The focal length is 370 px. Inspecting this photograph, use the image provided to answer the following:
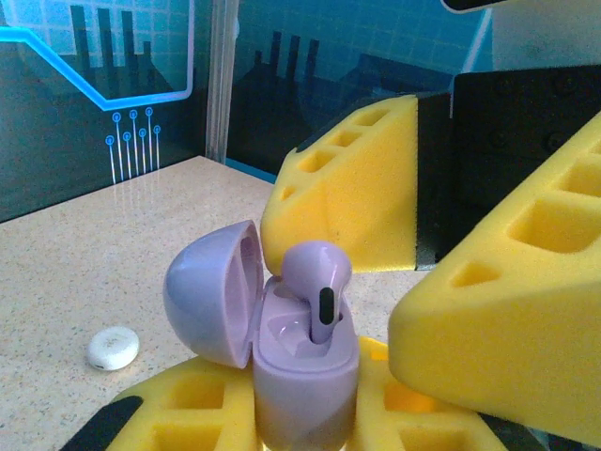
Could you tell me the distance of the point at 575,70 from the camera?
8.8 centimetres

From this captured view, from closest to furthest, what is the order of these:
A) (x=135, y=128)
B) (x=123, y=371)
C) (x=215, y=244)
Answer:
(x=215, y=244) → (x=123, y=371) → (x=135, y=128)

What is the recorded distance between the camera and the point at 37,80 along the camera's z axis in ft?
1.698

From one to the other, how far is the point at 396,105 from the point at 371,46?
0.650 m

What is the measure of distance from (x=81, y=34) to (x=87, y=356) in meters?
0.474

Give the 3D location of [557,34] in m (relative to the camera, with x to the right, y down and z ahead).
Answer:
(0.072, -0.053, 0.101)

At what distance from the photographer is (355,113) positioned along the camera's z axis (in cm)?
11.5

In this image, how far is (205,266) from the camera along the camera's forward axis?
65mm

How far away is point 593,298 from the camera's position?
43mm

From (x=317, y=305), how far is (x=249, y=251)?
0.073 ft

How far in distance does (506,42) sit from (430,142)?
0.135 feet

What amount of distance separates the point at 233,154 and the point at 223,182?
16.3 centimetres

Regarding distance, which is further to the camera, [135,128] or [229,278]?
[135,128]

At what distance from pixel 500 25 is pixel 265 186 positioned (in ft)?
2.300

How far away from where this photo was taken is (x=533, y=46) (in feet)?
0.351

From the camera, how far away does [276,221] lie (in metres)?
0.089

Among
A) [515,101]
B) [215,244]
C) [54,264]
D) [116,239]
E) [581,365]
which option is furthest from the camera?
[116,239]

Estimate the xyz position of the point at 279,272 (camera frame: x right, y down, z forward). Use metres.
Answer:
(-0.005, 0.012, 0.094)

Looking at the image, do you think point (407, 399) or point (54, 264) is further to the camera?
point (54, 264)

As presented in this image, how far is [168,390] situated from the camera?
6.7cm

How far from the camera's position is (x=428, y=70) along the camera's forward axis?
0.647 m

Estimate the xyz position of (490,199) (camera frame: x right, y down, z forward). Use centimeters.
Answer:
(6.2, -0.8, 11.9)

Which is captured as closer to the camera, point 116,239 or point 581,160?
point 581,160
